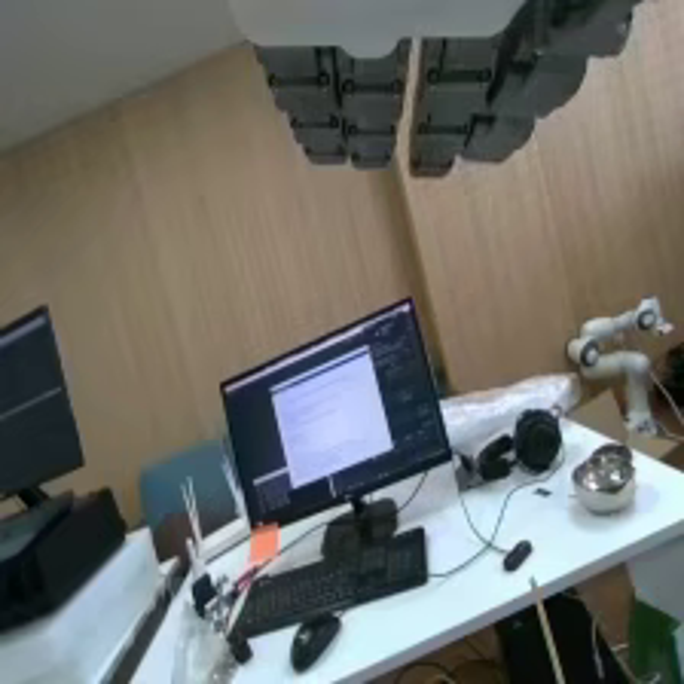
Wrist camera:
nearest to cam (the monitor|the mouse): The mouse
the monitor major axis length: 536 millimeters
the shiny metal bowl / the keyboard distance: 565 millimeters
the keyboard/the white desk farther from lens: The keyboard
depth to the shiny metal bowl: 803 millimeters
